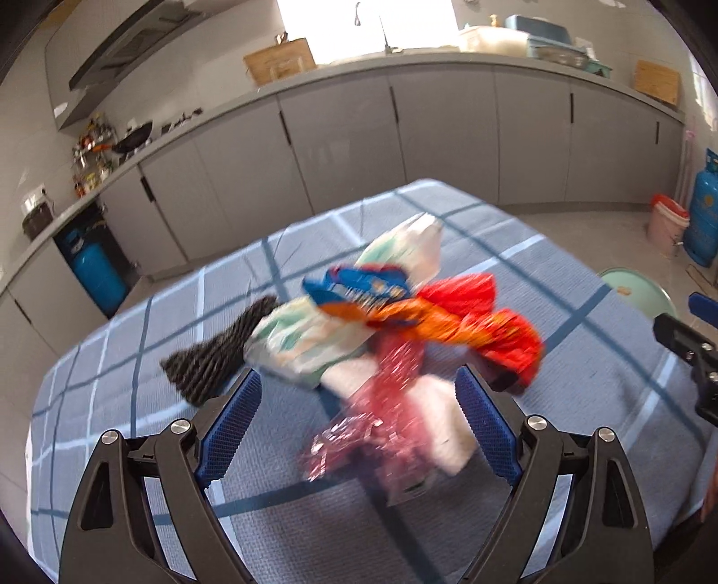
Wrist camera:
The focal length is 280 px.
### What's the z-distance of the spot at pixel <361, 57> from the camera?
Roughly 1.076 m from the viewpoint.

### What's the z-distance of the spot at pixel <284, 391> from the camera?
Roughly 0.199 m from the viewpoint.

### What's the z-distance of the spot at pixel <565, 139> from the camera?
Roughly 0.834 m from the viewpoint.

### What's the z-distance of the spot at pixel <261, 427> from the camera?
Roughly 0.178 m from the viewpoint.

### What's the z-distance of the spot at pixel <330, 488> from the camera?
Roughly 0.140 m from the viewpoint.

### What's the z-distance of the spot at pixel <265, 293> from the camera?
Roughly 0.286 m from the viewpoint.

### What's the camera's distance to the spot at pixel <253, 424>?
Its depth is about 0.180 m.

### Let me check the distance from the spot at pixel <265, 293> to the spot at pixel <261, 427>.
0.149 m

